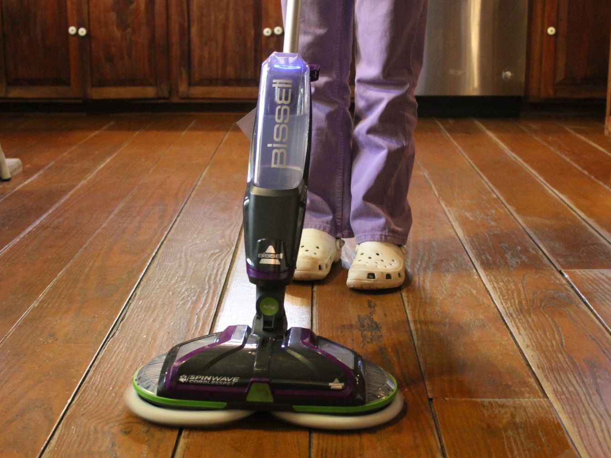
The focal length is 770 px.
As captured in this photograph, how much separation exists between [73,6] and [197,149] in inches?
36.9

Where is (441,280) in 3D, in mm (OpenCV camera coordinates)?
(231, 87, 1298)

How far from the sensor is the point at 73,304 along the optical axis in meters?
1.17

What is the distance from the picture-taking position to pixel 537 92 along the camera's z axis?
298 centimetres

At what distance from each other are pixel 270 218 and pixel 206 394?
0.20 metres

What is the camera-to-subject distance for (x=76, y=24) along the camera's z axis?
9.51 ft

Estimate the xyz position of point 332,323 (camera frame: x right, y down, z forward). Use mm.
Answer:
(39, 137, 1116)

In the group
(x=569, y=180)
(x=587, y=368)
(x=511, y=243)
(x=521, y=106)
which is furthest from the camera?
(x=521, y=106)

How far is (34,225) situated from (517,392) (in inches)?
42.0

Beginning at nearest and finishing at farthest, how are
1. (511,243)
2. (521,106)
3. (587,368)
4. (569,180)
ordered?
(587,368) < (511,243) < (569,180) < (521,106)

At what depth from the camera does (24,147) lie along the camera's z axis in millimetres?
2390

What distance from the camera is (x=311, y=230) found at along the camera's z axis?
1.33 meters

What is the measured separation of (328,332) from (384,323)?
9 cm

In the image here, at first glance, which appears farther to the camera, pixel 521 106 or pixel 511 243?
pixel 521 106

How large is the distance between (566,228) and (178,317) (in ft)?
2.83

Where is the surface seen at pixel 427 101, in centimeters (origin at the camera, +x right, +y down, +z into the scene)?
(48, -50, 301)

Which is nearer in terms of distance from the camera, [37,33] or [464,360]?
[464,360]

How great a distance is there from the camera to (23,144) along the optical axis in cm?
243

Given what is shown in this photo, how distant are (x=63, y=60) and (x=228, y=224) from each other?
5.49ft

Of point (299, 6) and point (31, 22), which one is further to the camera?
point (31, 22)

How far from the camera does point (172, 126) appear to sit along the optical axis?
109 inches

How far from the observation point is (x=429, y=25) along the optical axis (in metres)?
2.86

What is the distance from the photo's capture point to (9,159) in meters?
2.08
